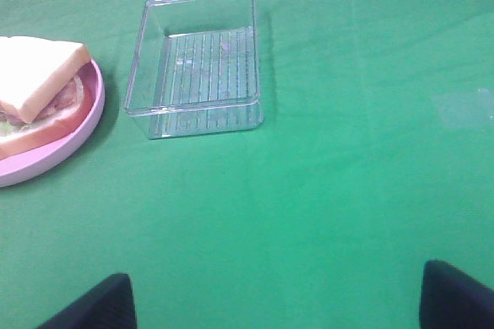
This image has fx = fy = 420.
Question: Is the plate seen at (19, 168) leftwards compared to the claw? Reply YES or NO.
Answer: YES

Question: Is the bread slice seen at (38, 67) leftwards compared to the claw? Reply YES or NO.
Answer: YES

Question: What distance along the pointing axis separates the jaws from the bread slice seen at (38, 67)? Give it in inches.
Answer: approx. 14 in

